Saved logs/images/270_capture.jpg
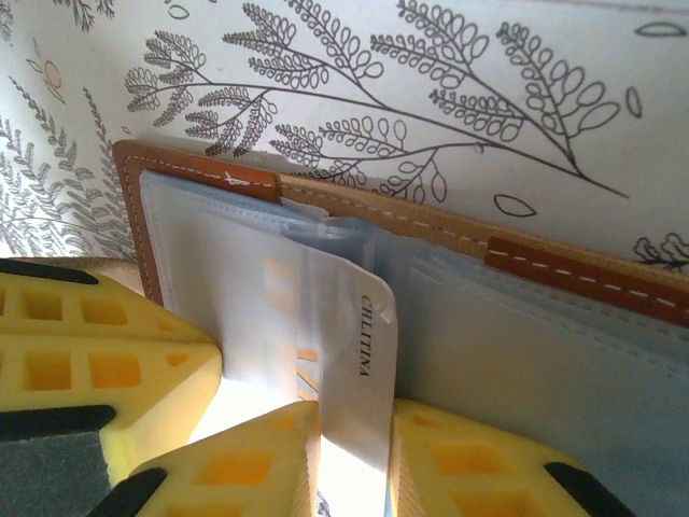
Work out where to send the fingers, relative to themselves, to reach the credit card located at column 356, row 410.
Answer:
0.1 centimeters right, 0.6 centimeters up, 0.4 centimeters back.
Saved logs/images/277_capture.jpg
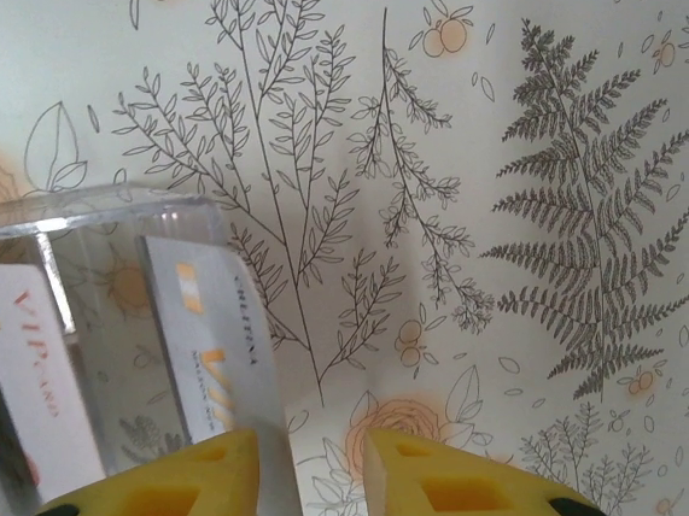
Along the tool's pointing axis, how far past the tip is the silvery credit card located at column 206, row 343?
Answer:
1.3 centimeters.
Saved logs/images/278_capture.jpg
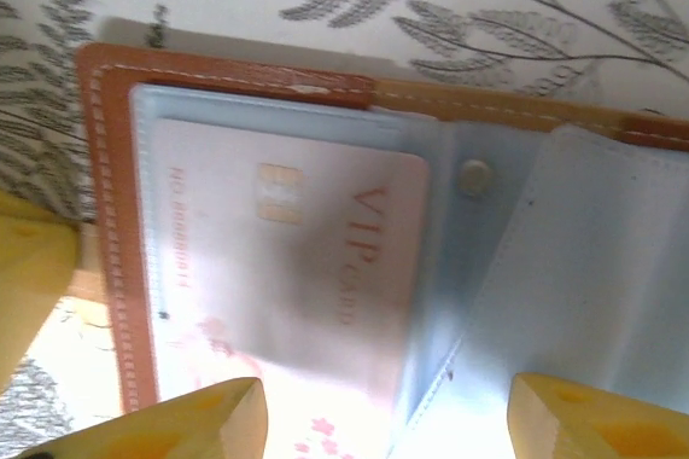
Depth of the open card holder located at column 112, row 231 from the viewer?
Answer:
10.5 centimeters.
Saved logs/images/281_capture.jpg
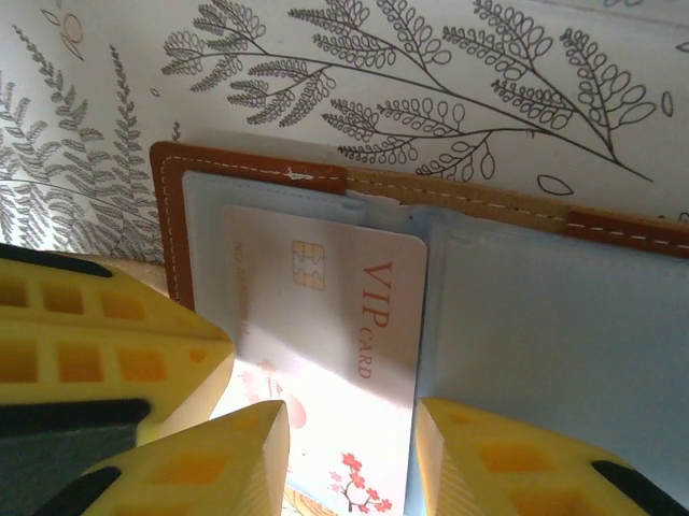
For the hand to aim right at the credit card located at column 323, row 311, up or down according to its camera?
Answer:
Up.
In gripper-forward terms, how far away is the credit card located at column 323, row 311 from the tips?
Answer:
1.7 centimeters.
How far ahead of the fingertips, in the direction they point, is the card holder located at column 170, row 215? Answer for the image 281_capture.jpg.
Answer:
4.1 centimeters.
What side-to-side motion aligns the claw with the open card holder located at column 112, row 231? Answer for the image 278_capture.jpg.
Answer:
6.2 centimeters left.
